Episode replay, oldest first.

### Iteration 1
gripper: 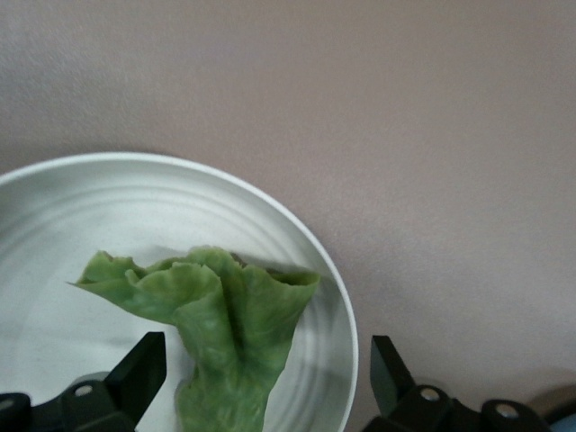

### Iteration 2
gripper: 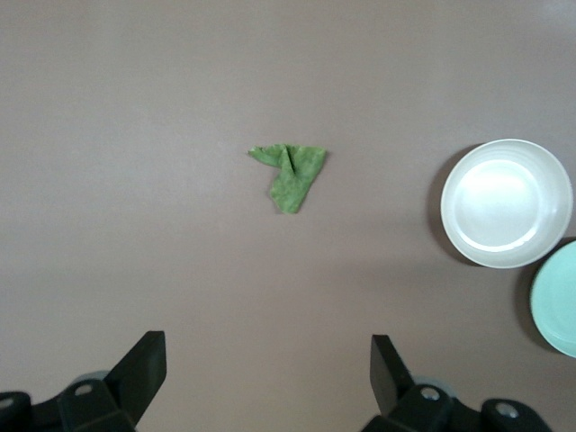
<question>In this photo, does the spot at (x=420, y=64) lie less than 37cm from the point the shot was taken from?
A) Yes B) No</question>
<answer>B</answer>
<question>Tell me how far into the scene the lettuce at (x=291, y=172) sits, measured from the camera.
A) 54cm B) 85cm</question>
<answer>A</answer>
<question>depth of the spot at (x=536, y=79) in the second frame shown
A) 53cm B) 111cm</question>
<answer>A</answer>
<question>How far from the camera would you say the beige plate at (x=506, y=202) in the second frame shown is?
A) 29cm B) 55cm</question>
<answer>B</answer>
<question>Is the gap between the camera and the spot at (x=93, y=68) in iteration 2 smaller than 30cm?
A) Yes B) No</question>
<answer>B</answer>
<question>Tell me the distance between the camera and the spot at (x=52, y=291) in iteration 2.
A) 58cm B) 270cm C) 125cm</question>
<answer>A</answer>
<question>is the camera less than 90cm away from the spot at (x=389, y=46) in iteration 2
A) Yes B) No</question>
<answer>A</answer>
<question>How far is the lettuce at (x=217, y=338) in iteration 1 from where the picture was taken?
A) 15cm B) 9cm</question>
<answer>A</answer>
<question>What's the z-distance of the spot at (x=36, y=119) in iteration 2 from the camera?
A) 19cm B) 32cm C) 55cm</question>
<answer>C</answer>
